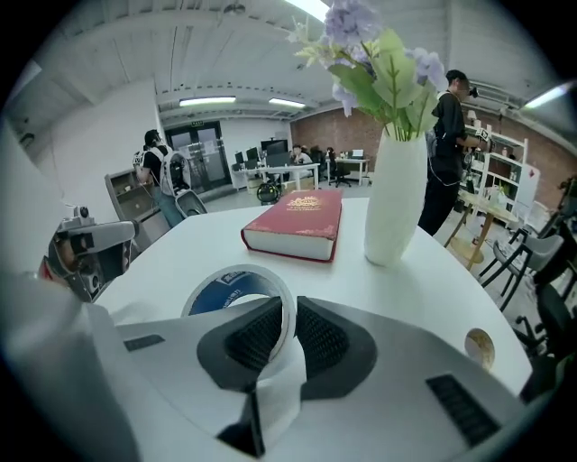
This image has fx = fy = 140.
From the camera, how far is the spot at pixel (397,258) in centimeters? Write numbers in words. Eighteen centimetres.
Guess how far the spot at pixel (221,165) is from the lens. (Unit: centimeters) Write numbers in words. Four hundred eighteen centimetres.
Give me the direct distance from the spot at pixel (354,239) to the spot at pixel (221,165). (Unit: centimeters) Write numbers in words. Five hundred sixteen centimetres.
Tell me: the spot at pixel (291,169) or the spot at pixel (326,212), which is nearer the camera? The spot at pixel (326,212).
